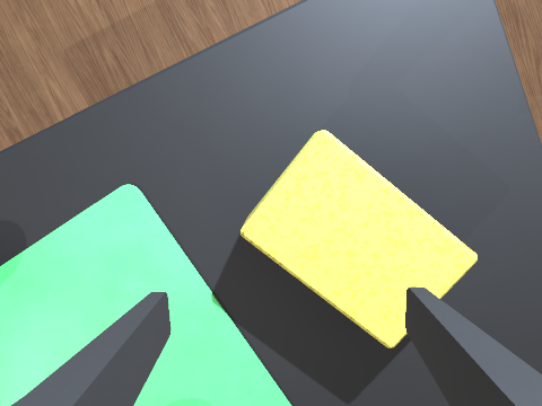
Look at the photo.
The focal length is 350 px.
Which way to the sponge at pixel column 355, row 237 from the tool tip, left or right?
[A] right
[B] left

A

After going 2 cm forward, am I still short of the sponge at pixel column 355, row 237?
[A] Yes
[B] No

A

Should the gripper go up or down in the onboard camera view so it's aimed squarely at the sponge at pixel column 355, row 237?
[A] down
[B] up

B

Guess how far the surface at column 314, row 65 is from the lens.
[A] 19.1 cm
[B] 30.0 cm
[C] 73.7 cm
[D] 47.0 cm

A

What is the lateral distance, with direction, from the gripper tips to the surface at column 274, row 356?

Left by 0.6 cm

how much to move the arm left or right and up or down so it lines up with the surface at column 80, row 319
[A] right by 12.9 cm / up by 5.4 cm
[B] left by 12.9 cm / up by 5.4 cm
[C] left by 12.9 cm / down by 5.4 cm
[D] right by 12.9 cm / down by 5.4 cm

C

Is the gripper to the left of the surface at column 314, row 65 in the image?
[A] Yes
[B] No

A

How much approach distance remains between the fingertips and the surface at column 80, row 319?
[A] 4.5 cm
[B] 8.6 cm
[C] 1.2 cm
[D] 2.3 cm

B

